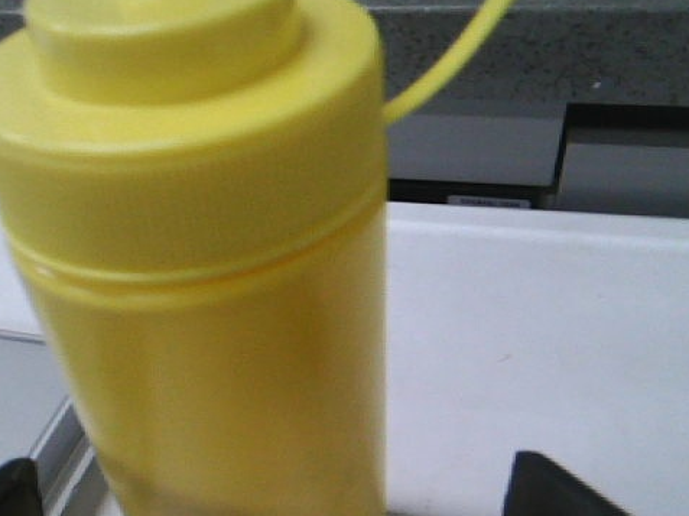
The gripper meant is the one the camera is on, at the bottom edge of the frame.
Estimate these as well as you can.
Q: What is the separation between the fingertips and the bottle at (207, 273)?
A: 2 in
